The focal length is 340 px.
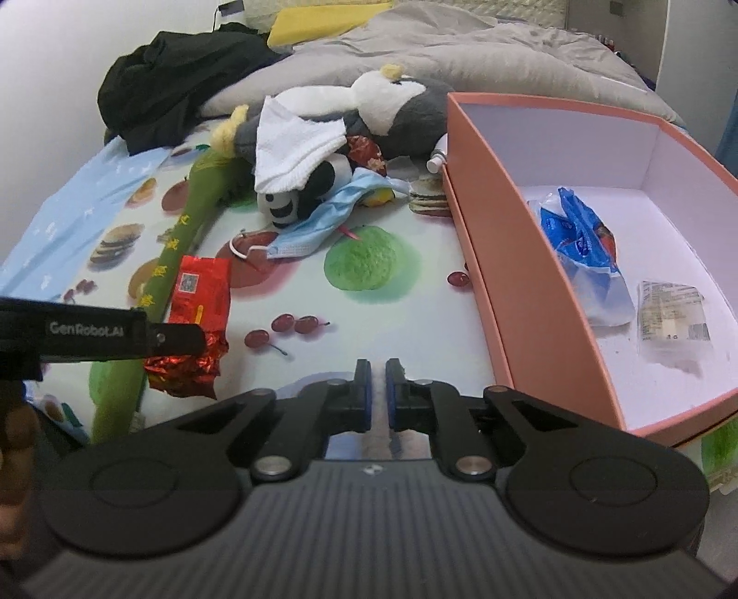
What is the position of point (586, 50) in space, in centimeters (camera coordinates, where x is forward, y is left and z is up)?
(80.8, -73.5, 81.5)

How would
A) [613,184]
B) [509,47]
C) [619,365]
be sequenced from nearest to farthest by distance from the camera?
[619,365] < [613,184] < [509,47]

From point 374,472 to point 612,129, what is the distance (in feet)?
1.465

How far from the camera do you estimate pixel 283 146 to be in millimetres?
336

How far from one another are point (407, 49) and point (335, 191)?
1.798 ft

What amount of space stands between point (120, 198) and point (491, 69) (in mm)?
731

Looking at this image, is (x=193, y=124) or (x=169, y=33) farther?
(x=169, y=33)

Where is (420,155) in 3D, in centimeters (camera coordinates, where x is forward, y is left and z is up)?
(41.3, -5.8, 16.4)

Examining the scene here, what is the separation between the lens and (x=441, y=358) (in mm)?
242

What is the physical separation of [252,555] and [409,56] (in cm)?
73.7

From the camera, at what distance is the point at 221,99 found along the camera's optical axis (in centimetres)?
61.7

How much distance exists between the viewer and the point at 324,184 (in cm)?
31.9

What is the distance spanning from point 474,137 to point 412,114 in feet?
0.519

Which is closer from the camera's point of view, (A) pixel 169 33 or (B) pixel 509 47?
(B) pixel 509 47

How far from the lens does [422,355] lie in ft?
0.804

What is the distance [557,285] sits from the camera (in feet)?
0.427

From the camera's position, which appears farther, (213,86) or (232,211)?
(213,86)

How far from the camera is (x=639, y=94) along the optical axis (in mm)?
589

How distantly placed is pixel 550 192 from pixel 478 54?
15.45 inches

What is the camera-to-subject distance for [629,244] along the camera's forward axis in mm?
300

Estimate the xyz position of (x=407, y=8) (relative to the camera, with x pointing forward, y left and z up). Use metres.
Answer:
(0.867, -0.112, 0.925)

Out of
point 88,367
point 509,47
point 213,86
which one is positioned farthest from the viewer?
point 213,86

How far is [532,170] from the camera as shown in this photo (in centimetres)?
36.4
